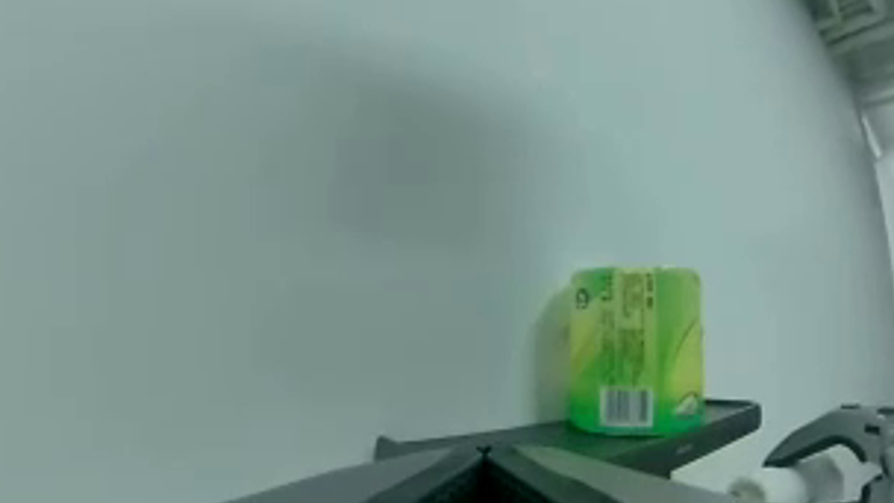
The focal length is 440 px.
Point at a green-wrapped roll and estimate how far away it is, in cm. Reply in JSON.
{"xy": [636, 348], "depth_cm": 25.8}
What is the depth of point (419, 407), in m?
0.240
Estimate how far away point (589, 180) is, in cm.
36.5
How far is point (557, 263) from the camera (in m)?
0.324
